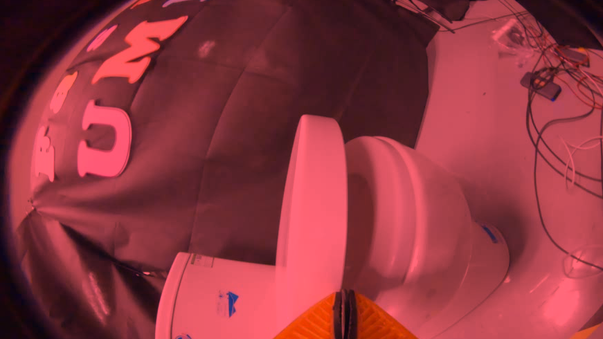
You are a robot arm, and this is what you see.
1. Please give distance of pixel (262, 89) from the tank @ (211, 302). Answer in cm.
Best guess: 64.2 centimetres.
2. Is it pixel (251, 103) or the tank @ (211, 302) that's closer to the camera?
The tank @ (211, 302) sits closer.
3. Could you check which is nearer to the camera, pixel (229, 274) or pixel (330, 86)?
I'd say pixel (229, 274).
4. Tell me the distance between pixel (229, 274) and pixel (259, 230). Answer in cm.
roughly 27.4 centimetres
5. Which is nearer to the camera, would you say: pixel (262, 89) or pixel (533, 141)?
pixel (533, 141)
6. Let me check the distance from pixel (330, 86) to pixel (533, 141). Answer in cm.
Around 59.0 centimetres.
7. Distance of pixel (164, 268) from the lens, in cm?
Roughly 67.8 centimetres.
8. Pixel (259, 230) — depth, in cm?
Pixel (259, 230) sits about 72.7 centimetres away.
